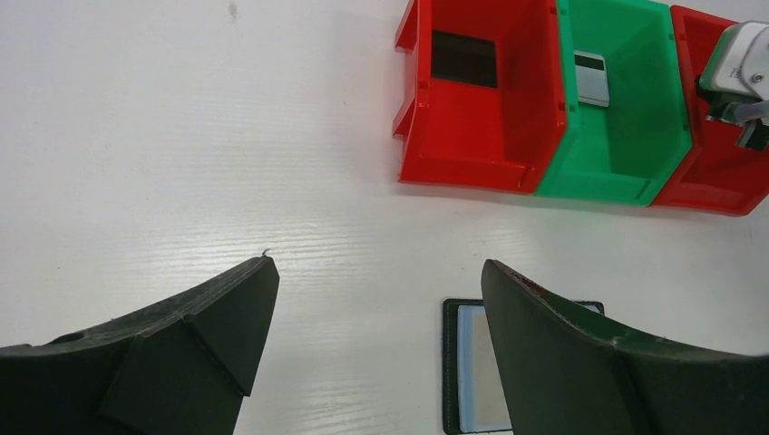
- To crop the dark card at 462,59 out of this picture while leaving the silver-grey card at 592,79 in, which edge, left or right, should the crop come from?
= left
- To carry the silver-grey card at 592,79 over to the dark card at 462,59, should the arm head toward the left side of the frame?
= yes
